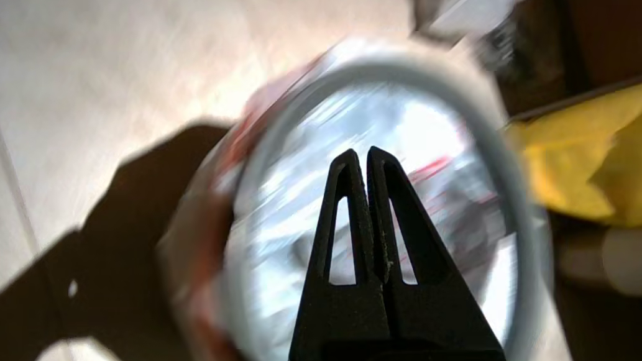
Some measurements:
Relative to the camera, point (91,63) sits at a depth of 0.43 m.
Seen from the camera, point (535,109) lies further off than point (222,233) by about 0.59 m.
Looking at point (3,233) and point (421,84), what sits nearer the lens is point (421,84).
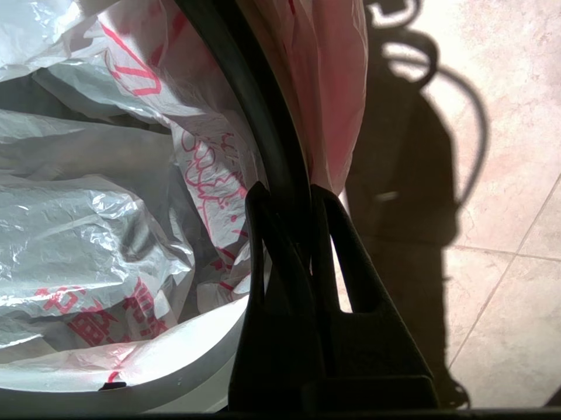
Relative to the camera, point (429,181) sits at a depth of 0.41 m.
Seen from the camera, point (395,139) lies further off than point (266,144) by about 0.29 m.
Looking at point (460,313) and point (479,108), what sits nearer the lens is point (479,108).
